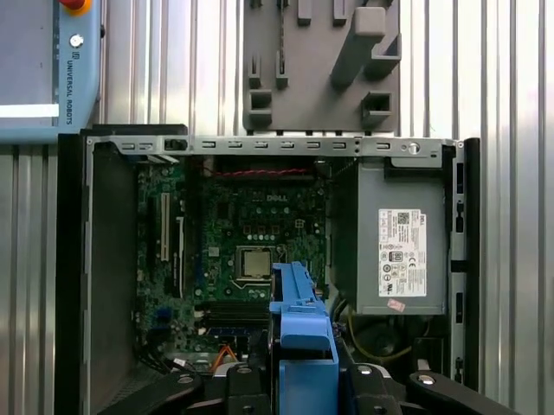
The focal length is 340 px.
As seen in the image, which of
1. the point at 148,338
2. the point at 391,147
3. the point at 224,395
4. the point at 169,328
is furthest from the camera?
the point at 169,328

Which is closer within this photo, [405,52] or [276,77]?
[276,77]

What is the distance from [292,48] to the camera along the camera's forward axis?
45.2 cm

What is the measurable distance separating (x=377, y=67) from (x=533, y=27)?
0.760 feet

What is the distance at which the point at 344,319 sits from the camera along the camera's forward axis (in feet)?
1.47

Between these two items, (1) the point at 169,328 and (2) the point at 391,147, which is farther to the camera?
(1) the point at 169,328

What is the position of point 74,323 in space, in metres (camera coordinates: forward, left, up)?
(0.287, 0.170, -0.094)

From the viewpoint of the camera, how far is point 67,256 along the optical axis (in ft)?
0.94

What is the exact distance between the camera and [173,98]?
17.98 inches

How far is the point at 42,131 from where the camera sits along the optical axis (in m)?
0.42

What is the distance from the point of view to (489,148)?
460 mm

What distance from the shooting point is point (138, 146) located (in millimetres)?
288

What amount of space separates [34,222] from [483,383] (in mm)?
646

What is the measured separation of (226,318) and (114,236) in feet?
0.56

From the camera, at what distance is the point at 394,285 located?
0.30 meters

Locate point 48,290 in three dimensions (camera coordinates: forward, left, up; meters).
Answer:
(0.461, 0.308, -0.106)

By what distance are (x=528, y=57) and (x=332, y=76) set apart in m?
0.27

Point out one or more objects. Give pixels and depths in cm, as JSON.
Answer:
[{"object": "control pendant", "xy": [48, 70], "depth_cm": 42.2}]
